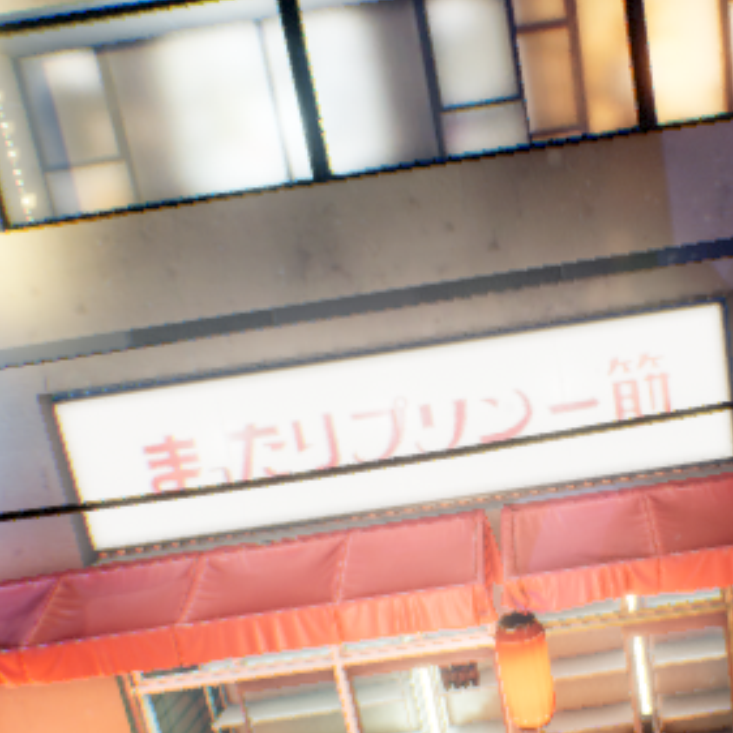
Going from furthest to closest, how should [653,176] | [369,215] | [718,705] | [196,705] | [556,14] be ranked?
[196,705]
[718,705]
[556,14]
[369,215]
[653,176]

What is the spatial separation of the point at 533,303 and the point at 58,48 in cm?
495

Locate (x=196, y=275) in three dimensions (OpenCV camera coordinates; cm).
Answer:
(-135, -73, 775)

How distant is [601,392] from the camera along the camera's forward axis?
7.34 m

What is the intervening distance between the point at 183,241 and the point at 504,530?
3.66m

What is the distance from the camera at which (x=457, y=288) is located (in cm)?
729

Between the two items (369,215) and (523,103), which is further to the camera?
(523,103)

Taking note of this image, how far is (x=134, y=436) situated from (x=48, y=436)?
69 centimetres

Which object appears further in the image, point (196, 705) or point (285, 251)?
point (196, 705)

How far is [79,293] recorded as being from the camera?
314 inches

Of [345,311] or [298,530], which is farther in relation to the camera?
[298,530]

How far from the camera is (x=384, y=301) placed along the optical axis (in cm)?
743

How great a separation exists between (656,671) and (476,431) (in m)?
4.13

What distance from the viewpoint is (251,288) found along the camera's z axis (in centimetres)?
766

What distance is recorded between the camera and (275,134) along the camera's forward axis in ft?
28.0

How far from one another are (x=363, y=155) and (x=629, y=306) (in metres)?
2.94

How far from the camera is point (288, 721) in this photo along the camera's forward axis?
10.1 metres

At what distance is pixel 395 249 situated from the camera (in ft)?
24.2

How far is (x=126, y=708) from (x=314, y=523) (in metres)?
2.57

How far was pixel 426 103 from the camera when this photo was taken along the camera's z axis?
8206mm

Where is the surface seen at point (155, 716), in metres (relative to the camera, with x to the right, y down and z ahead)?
(-2.04, 3.51, 8.64)

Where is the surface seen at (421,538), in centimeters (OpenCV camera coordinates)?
(50, 152, 728)

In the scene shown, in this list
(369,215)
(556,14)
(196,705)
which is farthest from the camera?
(196,705)
